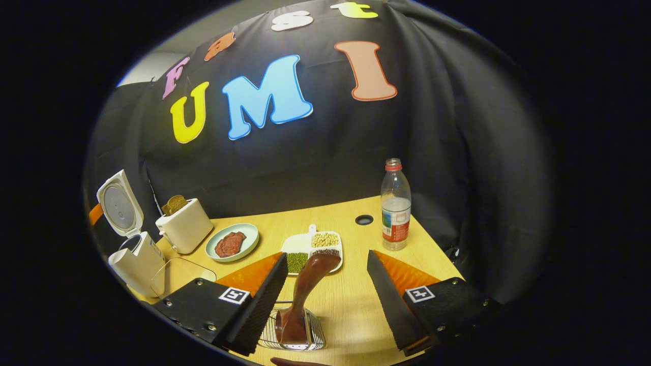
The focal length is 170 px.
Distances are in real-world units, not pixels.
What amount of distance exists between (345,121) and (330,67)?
229 mm

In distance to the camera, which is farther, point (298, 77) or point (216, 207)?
point (216, 207)

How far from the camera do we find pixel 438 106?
38.6cm

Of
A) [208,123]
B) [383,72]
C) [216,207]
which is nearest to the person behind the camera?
[383,72]

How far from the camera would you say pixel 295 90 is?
0.444 meters

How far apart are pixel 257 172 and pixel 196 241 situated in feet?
1.340

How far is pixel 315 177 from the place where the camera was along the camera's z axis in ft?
1.850

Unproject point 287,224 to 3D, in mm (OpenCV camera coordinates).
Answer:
(-136, 149, 538)

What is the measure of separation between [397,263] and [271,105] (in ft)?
1.907

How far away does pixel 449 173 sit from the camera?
445 mm

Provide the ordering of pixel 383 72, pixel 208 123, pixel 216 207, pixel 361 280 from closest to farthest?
pixel 361 280
pixel 383 72
pixel 208 123
pixel 216 207

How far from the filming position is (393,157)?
52.1 cm

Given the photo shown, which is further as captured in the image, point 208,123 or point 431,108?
point 208,123

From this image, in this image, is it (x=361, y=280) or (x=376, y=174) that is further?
(x=376, y=174)

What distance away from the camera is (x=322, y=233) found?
1.463ft

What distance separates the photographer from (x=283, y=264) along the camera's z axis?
128 millimetres

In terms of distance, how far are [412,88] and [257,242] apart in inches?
30.14

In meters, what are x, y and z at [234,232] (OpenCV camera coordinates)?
(-0.343, 0.193, 0.519)

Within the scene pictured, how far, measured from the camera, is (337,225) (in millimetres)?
479

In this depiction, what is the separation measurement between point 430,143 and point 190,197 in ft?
3.632

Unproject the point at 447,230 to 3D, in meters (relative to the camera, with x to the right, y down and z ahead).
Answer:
(0.487, 0.201, 0.502)

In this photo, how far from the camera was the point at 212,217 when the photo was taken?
26.52 inches

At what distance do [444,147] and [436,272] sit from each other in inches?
17.12
